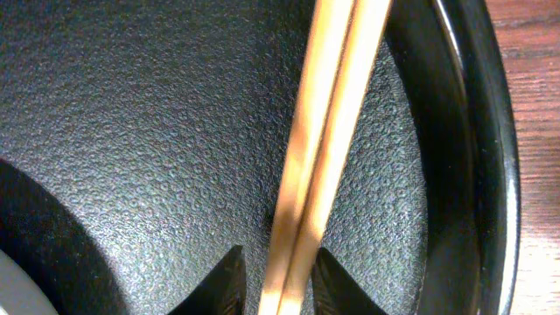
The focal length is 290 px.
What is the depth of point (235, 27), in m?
0.088
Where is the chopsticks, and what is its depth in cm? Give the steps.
Pixel: (328, 141)
Endpoints: (288, 147), (345, 162)
Span in pixels = √((345 - 288)² + (162 - 147)²) = 59 px
Actual span ≈ 1.6 cm
Depth = focal length × actual span / span in pixels = 290 × 1.6 / 59 = 7.9 cm
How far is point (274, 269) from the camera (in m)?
0.090
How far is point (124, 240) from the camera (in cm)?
11.1
